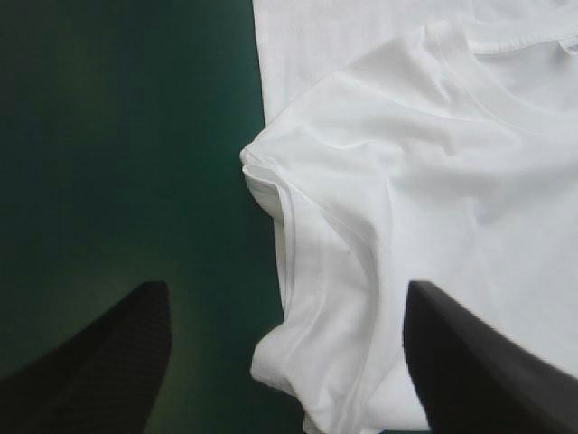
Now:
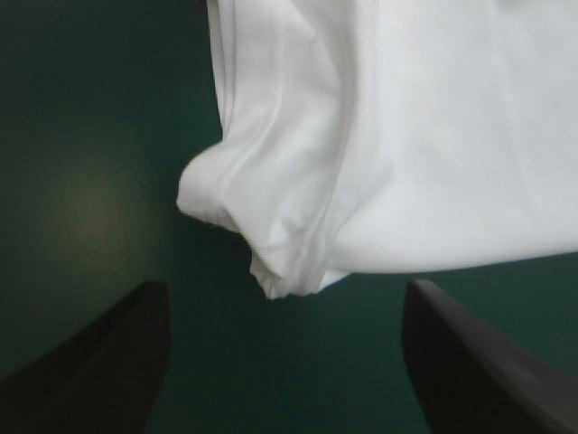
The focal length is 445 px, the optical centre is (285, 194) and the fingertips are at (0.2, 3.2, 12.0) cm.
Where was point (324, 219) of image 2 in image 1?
[358, 388]
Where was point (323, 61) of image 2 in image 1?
[355, 265]
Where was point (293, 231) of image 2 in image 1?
[335, 398]
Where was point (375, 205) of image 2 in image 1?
[397, 374]
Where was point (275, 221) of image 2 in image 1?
[323, 389]
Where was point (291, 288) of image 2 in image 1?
out of view
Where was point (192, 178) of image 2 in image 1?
[263, 352]
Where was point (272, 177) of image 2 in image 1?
[320, 353]
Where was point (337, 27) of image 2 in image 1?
[364, 244]
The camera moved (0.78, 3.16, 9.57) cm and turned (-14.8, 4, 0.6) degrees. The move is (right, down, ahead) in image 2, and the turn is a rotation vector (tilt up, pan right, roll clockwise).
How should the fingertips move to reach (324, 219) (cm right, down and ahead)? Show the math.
Same point in image 1: (358, 388)
Lens distortion: small
Without the rotation = (358, 388) rotated by (14.8, -4, -0.6) degrees = (323, 261)
Shift in y = 261 - 219 = 42 px
Pixels from centre = 261 - 194 = 67 px
Depth = (focal length * move down - pixels from centre * move ahead) / shift = (445 * 3.16 - 67 * 9.57) / 42 = (1406.2 - 641.19) / 42 = 765.01 / 42 = 18.2 cm
Right of the camera = (x - centre x) * depth / focal length = (324 - 285) * 18.2 / 445 = 1.6 cm
Down from the camera = (y - centre y) * depth / focal length = (219 - 194) * 18.2 / 445 = 1.0 cm
Offset = (right, down, depth) - fingertips = (1.6, 1.0, 18.2) - (0.2, 3.2, 12.0) = (1.4, -2.2, 6.2) cm
Between the fingers? no
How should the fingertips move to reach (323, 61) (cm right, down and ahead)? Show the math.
Same point in image 1: (355, 265)
Lens distortion: small
Without the rotation = (355, 265) rotated by (14.8, -4, -0.6) degrees = (323, 149)
Shift in y = 149 - 61 = 88 px
Pixels from centre = 149 - 194 = -45 px
Depth = (focal length * move down - pixels from centre * move ahead) / shift = (445 * 3.16 - (-45) * 9.57) / 88 = (1406.2 - (-430.65)) / 88 = 1836.85 / 88 = 20.9 cm
Right of the camera = (x - centre x) * depth / focal length = (323 - 285) * 20.9 / 445 = 1.8 cm
Down from the camera = (y - centre y) * depth / focal length = (61 - 194) * 20.9 / 445 = -6.2 cm
Offset = (right, down, depth) - fingertips = (1.8, -6.2, 20.9) - (0.2, 3.2, 12.0) = (1.6, -9.4, 8.9) cm
Between the fingers? no
